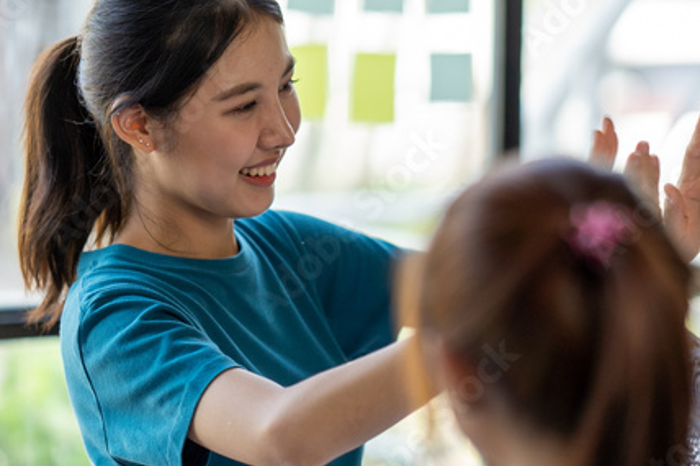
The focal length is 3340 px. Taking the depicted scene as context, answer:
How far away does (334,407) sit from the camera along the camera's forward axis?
3261 mm

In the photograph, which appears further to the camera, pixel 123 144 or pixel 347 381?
pixel 123 144

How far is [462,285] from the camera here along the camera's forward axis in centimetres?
207

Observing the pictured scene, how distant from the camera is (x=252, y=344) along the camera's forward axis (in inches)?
153

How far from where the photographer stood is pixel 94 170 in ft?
13.0

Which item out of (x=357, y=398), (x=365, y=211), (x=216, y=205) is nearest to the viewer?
(x=357, y=398)

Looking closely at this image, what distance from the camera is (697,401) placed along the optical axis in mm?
3024

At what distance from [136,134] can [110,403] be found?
0.35m

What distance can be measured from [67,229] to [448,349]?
1.91 meters

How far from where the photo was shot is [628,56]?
5784 mm

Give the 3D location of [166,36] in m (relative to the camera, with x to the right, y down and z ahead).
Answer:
(-0.20, -0.22, 3.73)

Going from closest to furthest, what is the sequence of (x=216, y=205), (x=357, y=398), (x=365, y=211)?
(x=357, y=398)
(x=216, y=205)
(x=365, y=211)

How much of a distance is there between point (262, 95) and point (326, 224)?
0.52 metres

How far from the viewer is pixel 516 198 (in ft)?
6.83

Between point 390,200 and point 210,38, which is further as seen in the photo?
point 390,200

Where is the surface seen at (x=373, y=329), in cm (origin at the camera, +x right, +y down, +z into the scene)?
(3, 12, 425)

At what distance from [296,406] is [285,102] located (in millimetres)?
789

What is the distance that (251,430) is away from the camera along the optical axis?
3.32 m

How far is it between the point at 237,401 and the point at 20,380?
1694mm

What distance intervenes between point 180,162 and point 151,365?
1.25 ft

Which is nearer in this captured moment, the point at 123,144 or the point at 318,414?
the point at 318,414

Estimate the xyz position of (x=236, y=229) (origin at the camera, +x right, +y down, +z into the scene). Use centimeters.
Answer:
(-14, 0, 416)

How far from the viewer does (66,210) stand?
3.97m
